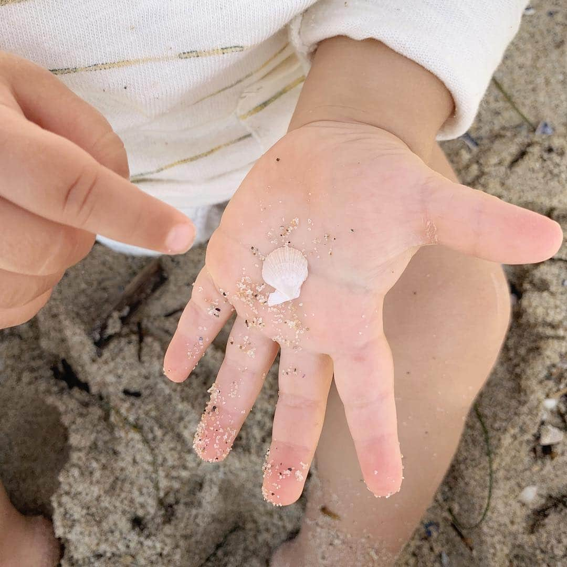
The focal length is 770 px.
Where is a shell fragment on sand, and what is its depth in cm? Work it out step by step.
Position in the image: (284, 274)
Edges: (278, 304), (289, 246)
Size in pixels = √((289 - 278)² + (304 - 246)²) = 59 px
True size ≈ 1.5 cm
Depth = focal length · true size / size in pixels = 770 · 1.5 / 59 = 19.6 cm
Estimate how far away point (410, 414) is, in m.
0.239
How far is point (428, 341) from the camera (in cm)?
23.6
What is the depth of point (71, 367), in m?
0.271
